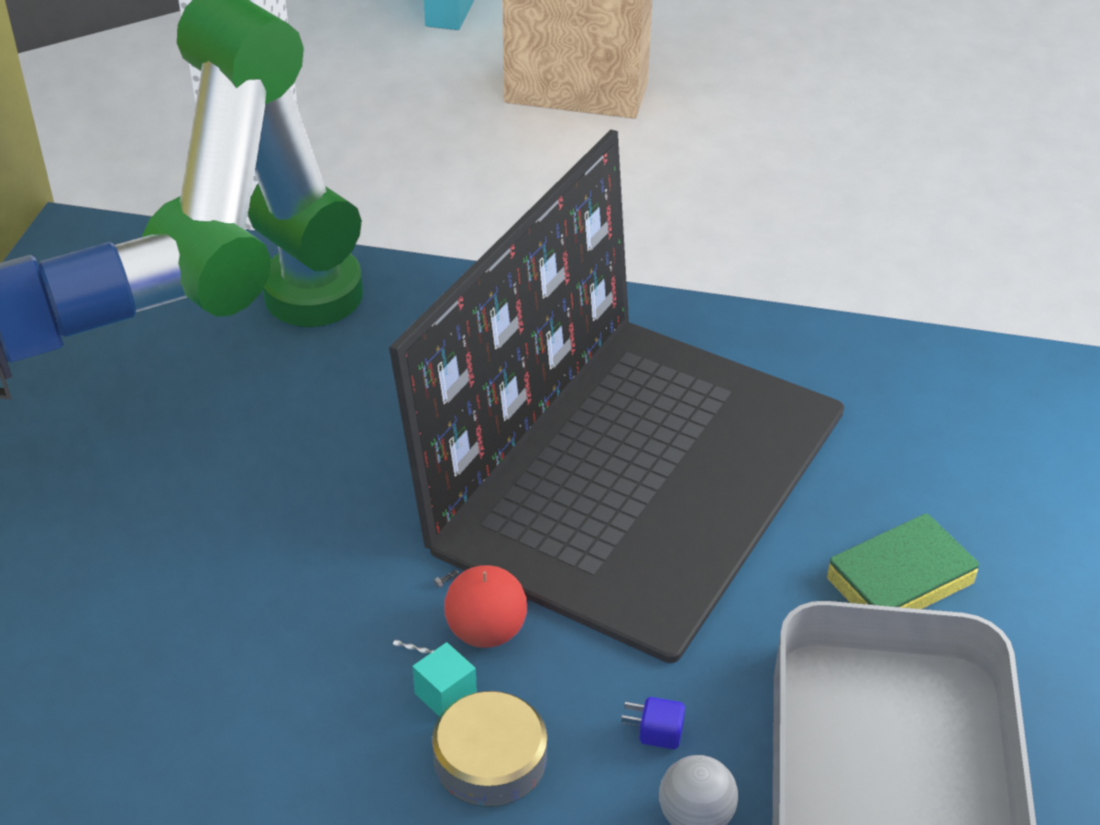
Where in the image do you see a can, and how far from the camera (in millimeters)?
(489,748), 1193 millimeters

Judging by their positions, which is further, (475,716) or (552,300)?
(552,300)

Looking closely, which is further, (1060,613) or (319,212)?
(319,212)

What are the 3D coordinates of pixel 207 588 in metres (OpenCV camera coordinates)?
(-0.285, 0.147, 1.349)

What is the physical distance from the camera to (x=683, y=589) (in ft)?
4.385

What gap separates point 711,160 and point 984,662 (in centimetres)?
180.2

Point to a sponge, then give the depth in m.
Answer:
(904, 566), 1.339 m

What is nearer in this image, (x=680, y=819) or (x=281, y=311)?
(x=680, y=819)

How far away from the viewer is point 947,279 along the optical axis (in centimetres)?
271.0

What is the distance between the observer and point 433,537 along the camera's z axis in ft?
4.477

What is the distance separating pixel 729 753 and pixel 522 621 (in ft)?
0.629

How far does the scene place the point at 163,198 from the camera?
286.2cm

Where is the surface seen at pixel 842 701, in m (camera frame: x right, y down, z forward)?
(0.228, 0.225, 1.265)

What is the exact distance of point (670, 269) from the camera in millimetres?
2725

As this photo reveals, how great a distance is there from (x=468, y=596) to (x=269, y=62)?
48.6cm

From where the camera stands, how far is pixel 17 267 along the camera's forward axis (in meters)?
1.307

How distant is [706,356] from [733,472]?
15.8 centimetres

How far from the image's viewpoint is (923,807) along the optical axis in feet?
3.923

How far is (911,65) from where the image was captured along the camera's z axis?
3209 mm
